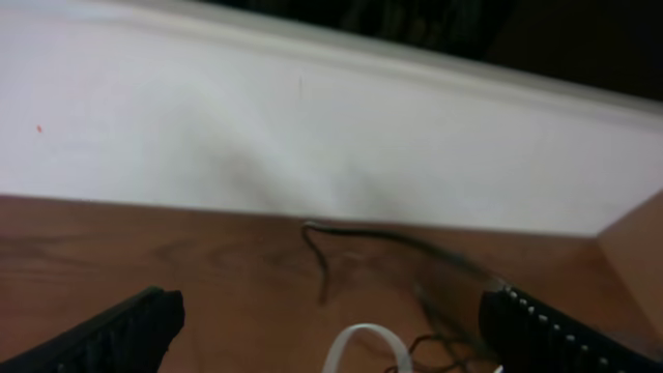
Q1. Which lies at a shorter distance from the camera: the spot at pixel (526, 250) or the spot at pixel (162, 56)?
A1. The spot at pixel (162, 56)

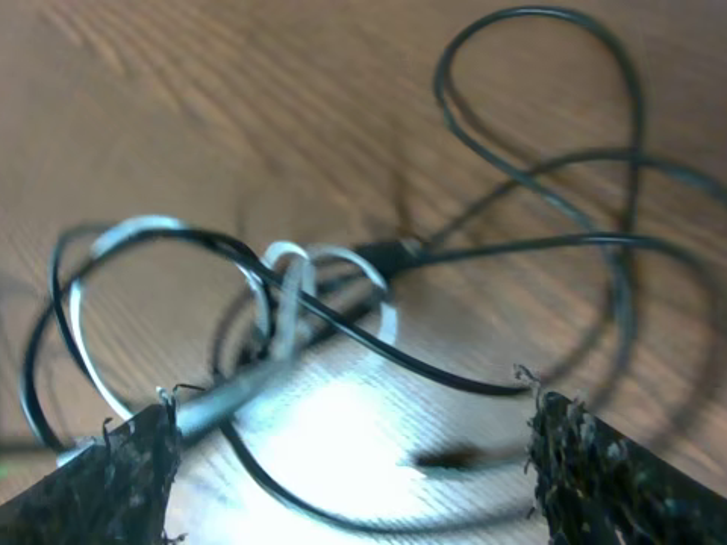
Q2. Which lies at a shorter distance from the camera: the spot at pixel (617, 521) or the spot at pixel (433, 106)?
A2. The spot at pixel (617, 521)

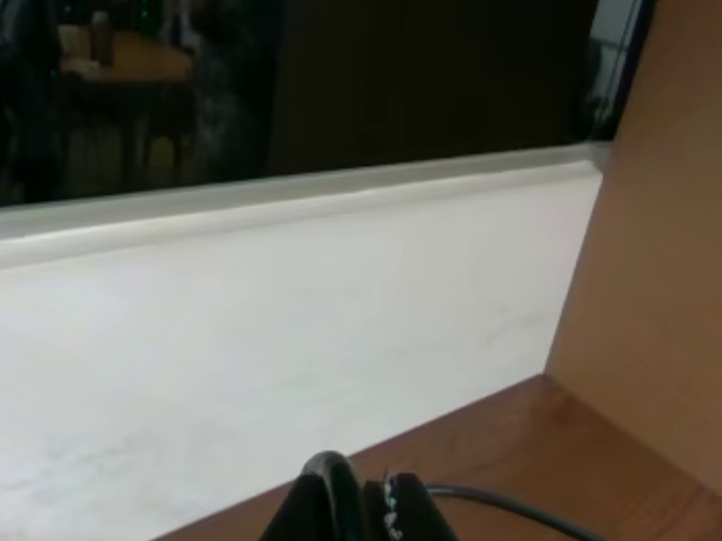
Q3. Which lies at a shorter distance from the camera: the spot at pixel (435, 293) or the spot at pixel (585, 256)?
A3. The spot at pixel (435, 293)

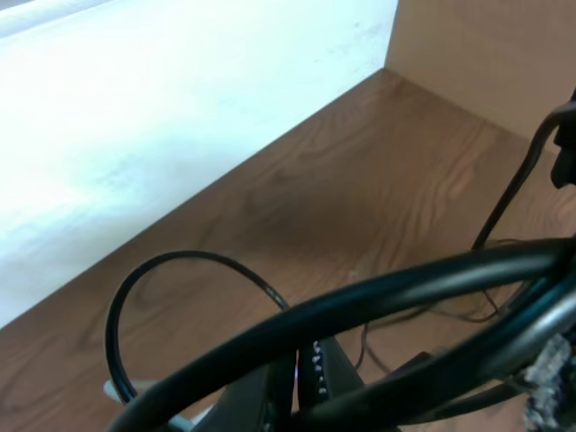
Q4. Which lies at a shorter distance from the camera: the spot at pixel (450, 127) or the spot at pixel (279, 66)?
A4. The spot at pixel (279, 66)

